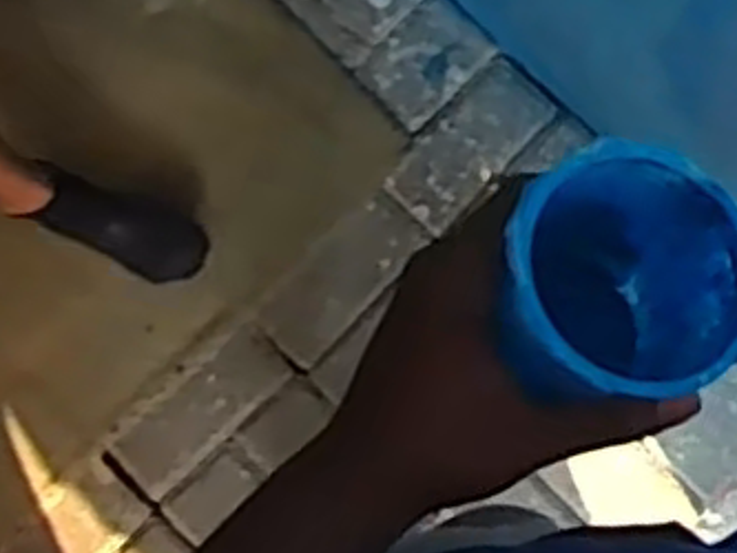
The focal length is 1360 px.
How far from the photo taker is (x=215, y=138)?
65.44 inches

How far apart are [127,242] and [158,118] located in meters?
0.15

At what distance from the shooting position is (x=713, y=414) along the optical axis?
4.928 ft

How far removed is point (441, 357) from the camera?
522mm

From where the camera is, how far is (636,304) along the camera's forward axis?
0.55 metres

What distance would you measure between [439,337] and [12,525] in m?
1.20

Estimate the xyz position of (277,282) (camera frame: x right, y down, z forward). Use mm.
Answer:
(-103, 7, 1662)

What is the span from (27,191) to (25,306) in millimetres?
200

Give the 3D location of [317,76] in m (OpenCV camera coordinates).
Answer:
(-0.057, -0.241, 1.680)

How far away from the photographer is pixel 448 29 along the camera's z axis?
1673mm

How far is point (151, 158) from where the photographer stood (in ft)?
5.40

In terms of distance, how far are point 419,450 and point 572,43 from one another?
1009 mm

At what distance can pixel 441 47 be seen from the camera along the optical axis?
1673mm

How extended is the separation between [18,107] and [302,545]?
1.19 m

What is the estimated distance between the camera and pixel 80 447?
1.64 meters

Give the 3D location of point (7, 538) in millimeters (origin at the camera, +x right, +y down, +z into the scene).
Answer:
(-392, 292, 1622)

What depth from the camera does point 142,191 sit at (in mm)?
1643

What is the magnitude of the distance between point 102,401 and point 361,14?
0.55 meters
